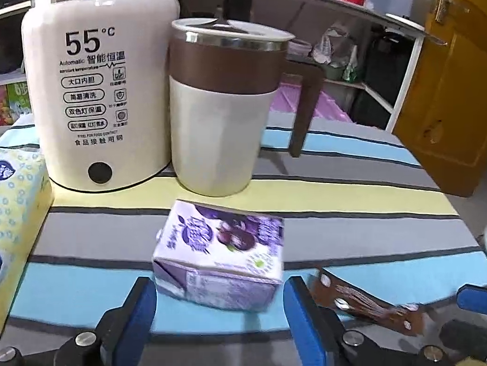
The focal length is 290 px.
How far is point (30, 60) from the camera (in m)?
0.162
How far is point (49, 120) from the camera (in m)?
0.191
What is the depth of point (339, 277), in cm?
19.7
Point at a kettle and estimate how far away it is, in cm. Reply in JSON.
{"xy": [104, 4], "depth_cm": 14.4}
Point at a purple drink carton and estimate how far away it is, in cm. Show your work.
Location: (213, 256)
Opposite edges: (156, 246), (282, 268)
Apparent size = √((282 - 156)² + (268 - 246)²) = 128 px
Physical size ≈ 7.1 cm
Distance = focal length · physical size / apparent size = 290 · 7.1 / 128 = 16.1 cm
